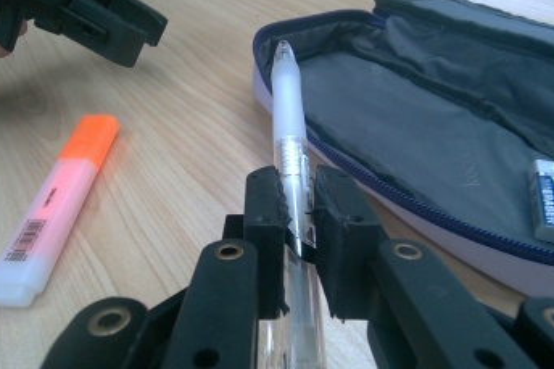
The pen seen at column 16, row 279 measures 2.4 cm across.
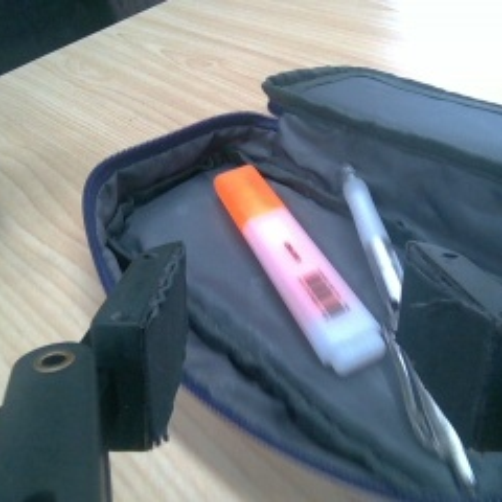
The highlighter measures 2.5 cm across.
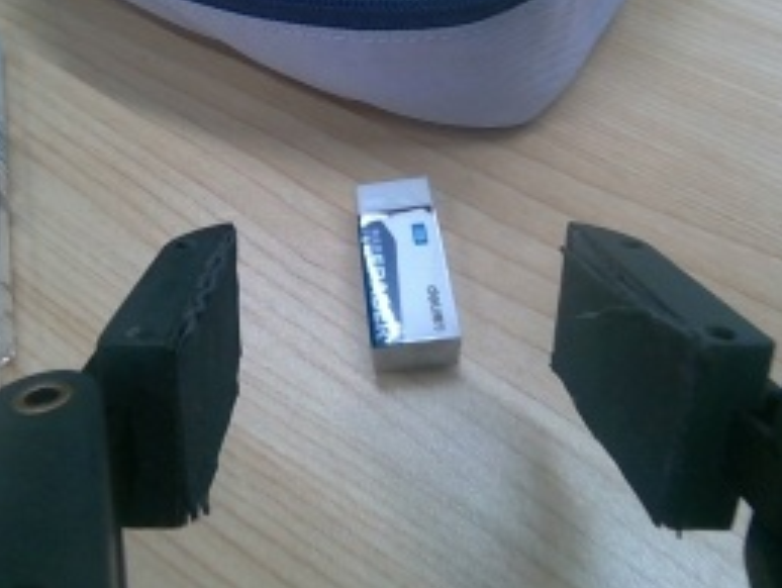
The eraser seen at column 413, row 328 measures 1.7 cm across.
